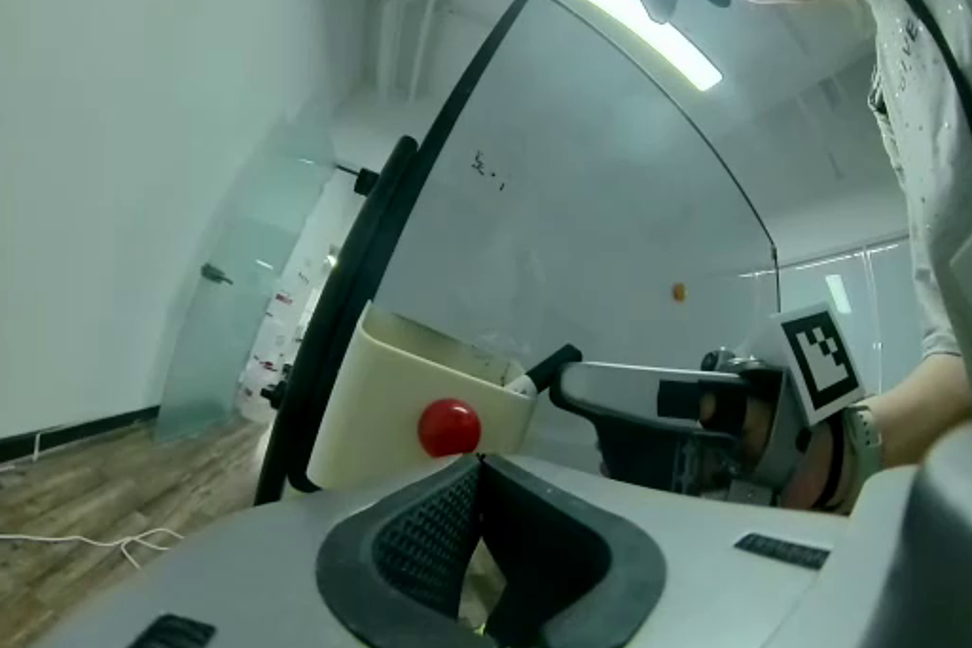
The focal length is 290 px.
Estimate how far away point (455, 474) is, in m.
0.091
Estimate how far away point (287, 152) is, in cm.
164.9
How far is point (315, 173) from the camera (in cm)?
212.4
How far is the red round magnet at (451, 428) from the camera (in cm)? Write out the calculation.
Physical span ≈ 3.1 cm
Endpoints: (417, 428), (480, 428)
Span in pixels = 480 - 417 = 63 px
Depth = focal length × physical span / span in pixels = 290 × 3.1 / 63 = 14.3 cm
